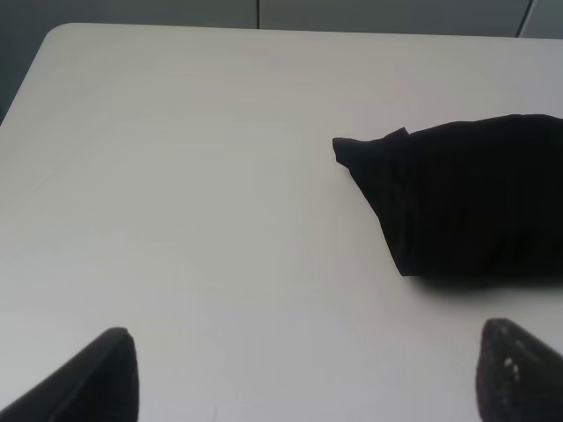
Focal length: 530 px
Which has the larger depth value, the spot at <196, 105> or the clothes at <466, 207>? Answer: the spot at <196, 105>
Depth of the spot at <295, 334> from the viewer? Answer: about 416 mm
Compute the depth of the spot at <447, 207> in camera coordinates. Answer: about 436 mm
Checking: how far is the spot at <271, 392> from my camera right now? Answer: about 386 mm
